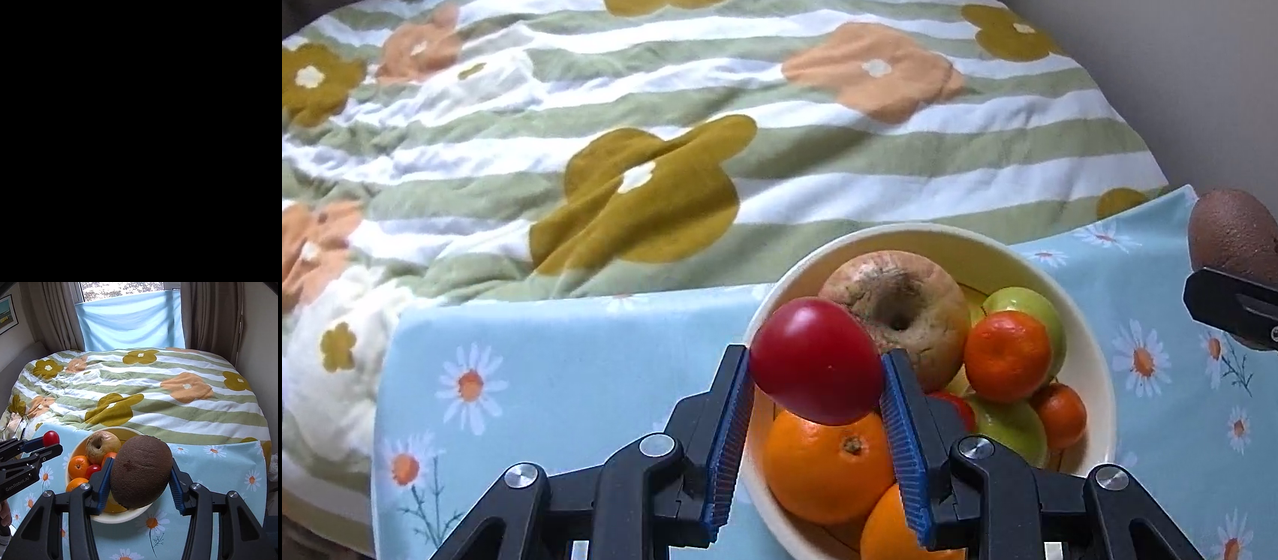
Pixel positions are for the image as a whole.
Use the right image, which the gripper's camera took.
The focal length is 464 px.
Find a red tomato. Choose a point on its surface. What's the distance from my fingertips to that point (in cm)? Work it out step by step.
Where the fingertips would meet: pixel (816, 361), depth ≈ 13.1 cm
Red tomato: pixel (818, 361), depth ≈ 10.5 cm
Forward = object depth - fingertip depth = 10.5 - 13.1 = -2.6 cm
Right of the fingertips ≈ 0.0 cm
Down from the fingertips ≈ -0.7 cm
Distance = √(forward² + right² + down²) = √((-2.6)² + 0.0² + (-0.7)²) = 2.7 cm
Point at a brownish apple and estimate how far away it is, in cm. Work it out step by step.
Location: (901, 301)
Opposite edges: (854, 257), (963, 356)
Size in pixels = √((963 - 854)² + (356 - 257)²) = 147 px
Physical size ≈ 6.4 cm
Distance from the camera = focal length · physical size / size in pixels = 464 · 6.4 / 147 = 20.2 cm
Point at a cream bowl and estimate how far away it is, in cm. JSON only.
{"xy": [1096, 353], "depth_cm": 21.9}
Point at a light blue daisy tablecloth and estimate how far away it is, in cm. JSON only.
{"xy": [559, 353], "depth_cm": 22.1}
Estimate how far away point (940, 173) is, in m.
0.596
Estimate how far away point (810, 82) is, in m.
0.661
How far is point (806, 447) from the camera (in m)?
0.164
